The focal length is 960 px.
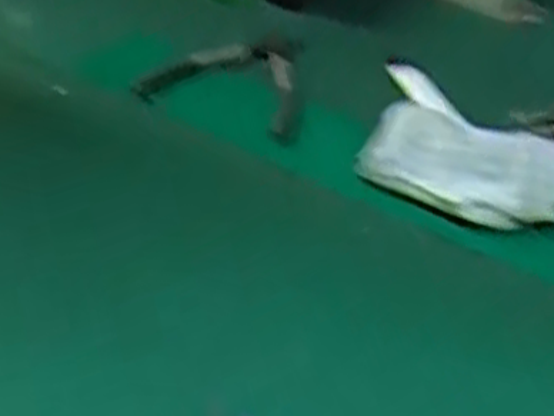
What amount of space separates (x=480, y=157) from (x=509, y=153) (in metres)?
0.018

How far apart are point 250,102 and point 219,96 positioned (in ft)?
0.083

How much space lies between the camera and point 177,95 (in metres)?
0.647

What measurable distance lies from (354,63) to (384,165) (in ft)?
0.410

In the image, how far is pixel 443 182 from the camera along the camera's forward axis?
57.8cm

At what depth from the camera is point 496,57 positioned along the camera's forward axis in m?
0.772

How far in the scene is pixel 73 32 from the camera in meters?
0.838

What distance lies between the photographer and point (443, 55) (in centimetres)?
74.8

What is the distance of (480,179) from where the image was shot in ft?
1.897

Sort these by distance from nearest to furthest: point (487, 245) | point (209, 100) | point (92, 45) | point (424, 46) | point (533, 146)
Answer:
point (487, 245) → point (533, 146) → point (209, 100) → point (424, 46) → point (92, 45)

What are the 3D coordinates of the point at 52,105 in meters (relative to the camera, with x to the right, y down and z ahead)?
(-0.140, -0.064, 0.591)

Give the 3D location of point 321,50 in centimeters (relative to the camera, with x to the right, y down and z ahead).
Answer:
(3.1, -11.0, 67.0)

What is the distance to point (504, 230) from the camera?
1.806 ft

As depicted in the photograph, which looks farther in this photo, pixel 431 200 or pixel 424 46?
pixel 424 46

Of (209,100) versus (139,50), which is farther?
(139,50)

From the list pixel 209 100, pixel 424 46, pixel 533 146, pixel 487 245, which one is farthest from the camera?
pixel 424 46

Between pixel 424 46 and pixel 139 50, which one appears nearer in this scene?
pixel 424 46

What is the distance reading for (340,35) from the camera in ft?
2.254

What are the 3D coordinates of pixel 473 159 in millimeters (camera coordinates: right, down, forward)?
(117, -29, 581)

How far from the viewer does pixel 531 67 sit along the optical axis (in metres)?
0.784

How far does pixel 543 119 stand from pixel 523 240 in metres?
0.162

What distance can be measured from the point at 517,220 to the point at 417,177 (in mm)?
65

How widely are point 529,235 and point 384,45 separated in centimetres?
21.9
